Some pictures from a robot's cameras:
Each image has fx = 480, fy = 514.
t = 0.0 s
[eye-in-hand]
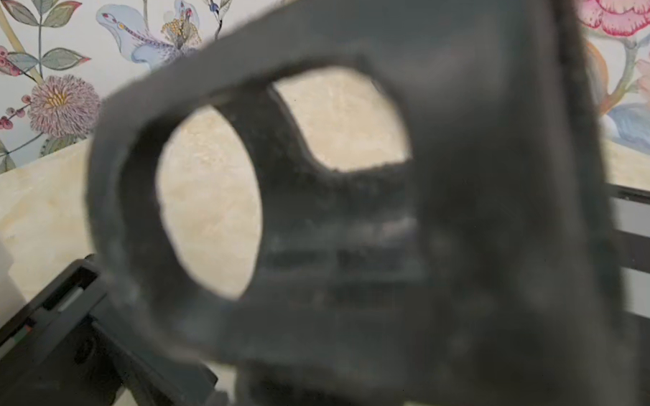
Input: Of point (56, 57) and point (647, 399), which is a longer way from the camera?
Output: point (56, 57)
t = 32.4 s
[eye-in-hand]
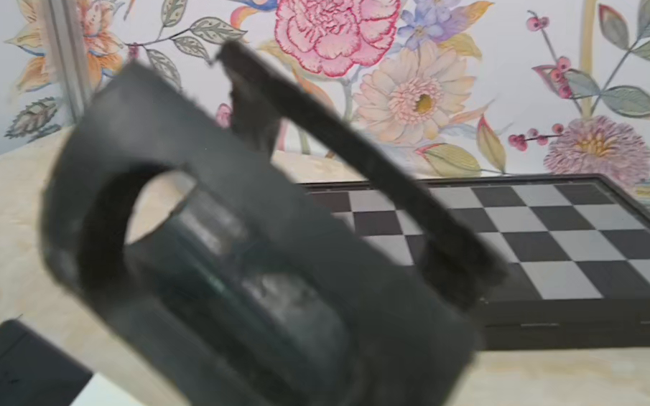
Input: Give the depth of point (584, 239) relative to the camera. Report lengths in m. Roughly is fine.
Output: 0.37 m
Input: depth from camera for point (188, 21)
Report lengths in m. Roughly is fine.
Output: 0.61 m
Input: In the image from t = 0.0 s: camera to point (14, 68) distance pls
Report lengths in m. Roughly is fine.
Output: 0.56 m
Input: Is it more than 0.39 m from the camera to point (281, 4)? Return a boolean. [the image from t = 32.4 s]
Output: true
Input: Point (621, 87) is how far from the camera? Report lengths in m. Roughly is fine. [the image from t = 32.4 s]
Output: 0.47 m
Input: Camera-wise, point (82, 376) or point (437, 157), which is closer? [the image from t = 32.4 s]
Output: point (82, 376)
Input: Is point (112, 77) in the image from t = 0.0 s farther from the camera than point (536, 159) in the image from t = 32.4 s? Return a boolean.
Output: true
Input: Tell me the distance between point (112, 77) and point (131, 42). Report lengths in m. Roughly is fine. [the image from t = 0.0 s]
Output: 0.05 m
